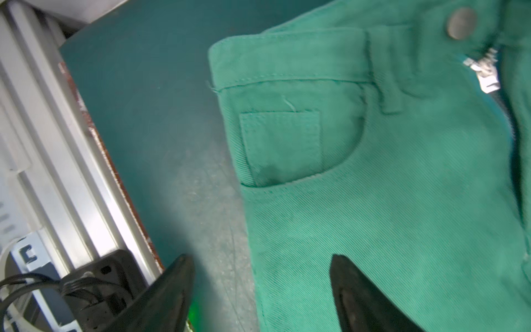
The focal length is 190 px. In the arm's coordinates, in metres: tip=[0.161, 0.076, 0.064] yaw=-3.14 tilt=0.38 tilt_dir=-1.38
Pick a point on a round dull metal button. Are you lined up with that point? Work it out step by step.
Round dull metal button: pixel (461, 23)
Where the gripper would land: (269, 222)
Gap right in the picture ~ 0.121 m
Gap up in the picture ~ 0.129 m
Picture right, in the arm's axes = (cos(yaw), sin(yaw)) = (cos(-3.14), sin(-3.14)) = (-1.000, -0.002)
Picture up, in the arm's axes = (-sin(yaw), cos(yaw)) = (0.002, -1.000)
Move = gap right * picture right + gap up * picture up = 0.121 * (-1.000, -0.002) + 0.129 * (0.002, -1.000) = (-0.121, -0.129) m
Goal = tip + move = (0.161, 0.076) + (-0.121, -0.129) = (0.040, -0.053) m
Distance to move = sqrt((-0.121)**2 + (-0.129)**2) = 0.177 m
Lined up (within 0.02 m)? 0.177 >= 0.02, so no
